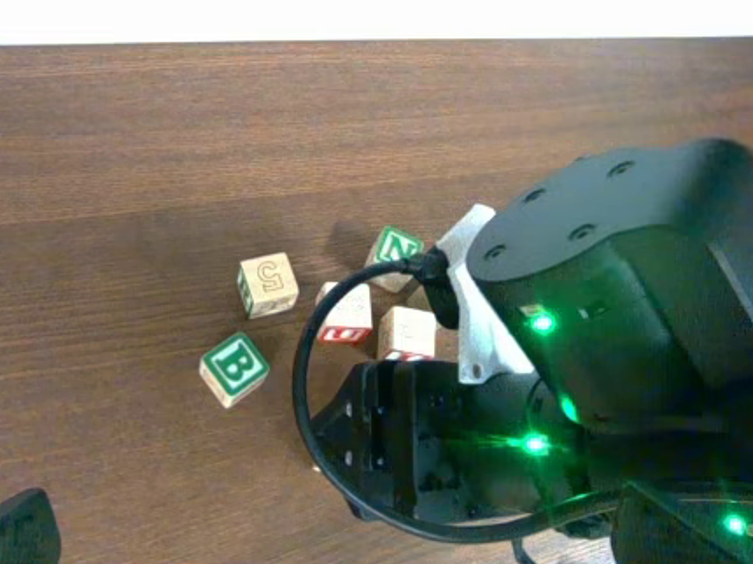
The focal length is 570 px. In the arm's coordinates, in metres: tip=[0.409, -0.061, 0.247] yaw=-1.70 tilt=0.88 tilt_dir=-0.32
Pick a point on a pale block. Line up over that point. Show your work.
Pale block: pixel (265, 286)
Spot straight below the gripper: (231, 546)
Offset right in the picture ≈ 0.007 m
Offset up in the picture ≈ 0.151 m
Picture right, in the arm's axes = (cos(yaw), sin(yaw)) = (cos(-1.70), sin(-1.70)) = (-0.129, -0.992)
Picture up, in the arm's axes = (-sin(yaw), cos(yaw)) = (0.992, -0.129)
Move = offset right × picture right + offset up × picture up = 0.007 × (-0.129, -0.992) + 0.151 × (0.992, -0.129) = (0.149, -0.026) m
Target = tip + move = (0.409, -0.061) + (0.149, -0.026) = (0.558, -0.087) m
Distance to move = √(0.149² + (-0.026)²) = 0.151 m
Lined up already (within 0.02 m)? 0.151 ≥ 0.02, so no
